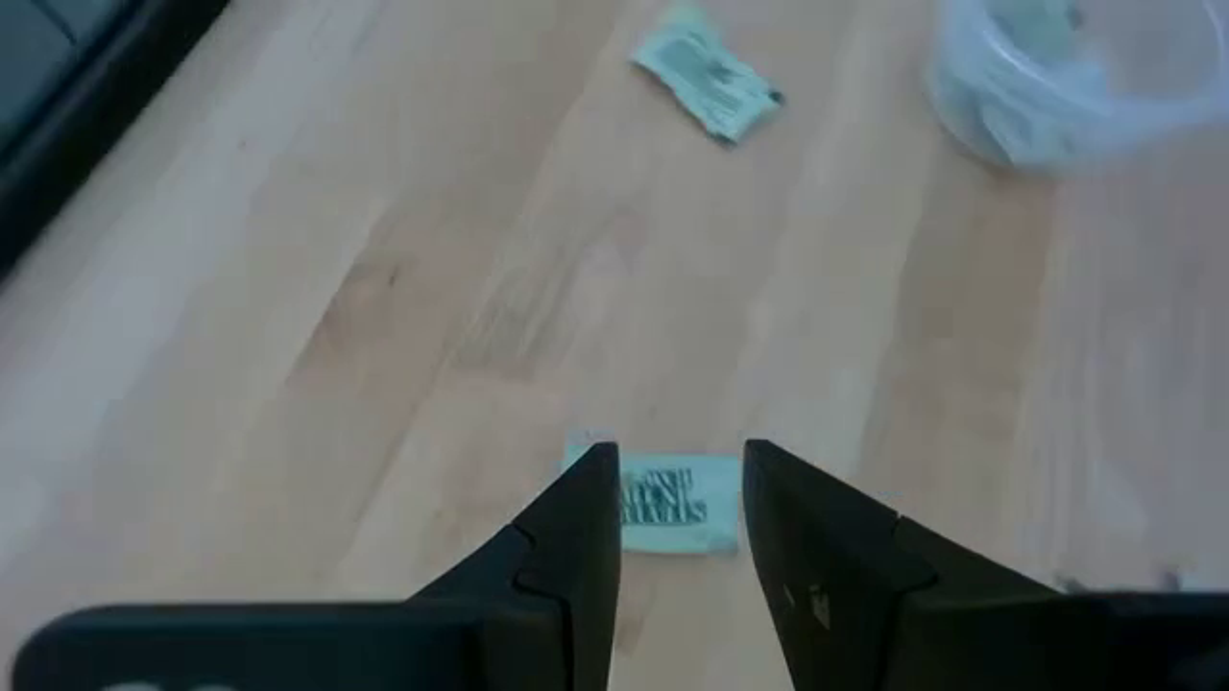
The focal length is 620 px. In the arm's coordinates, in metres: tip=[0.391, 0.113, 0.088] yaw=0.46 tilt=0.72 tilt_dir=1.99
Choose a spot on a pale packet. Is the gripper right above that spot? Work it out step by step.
Pale packet: pixel (663, 507)
Going straight down, the gripper lands at: (645, 516)
Gap right in the picture ≈ 0.006 m
Gap up in the picture ≈ 0.003 m
Picture right, in the arm's axes = (cos(yaw), sin(yaw)) = (cos(0.46), sin(0.46)) = (0.896, 0.444)
Picture up, in the arm's axes = (-sin(yaw), cos(yaw)) = (-0.444, 0.896)
Move = gap right · picture right + gap up · picture up = 0.006 · (0.896, 0.444) + 0.003 · (-0.444, 0.896) = (0.004, 0.005) m
Target = tip + move = (0.391, 0.113) + (0.004, 0.005) = (0.395, 0.118) m
Length of the move = √(0.004² + 0.005²) = 0.006 m
Lined up (within 0.02 m)? 0.006 < 0.02, so yes
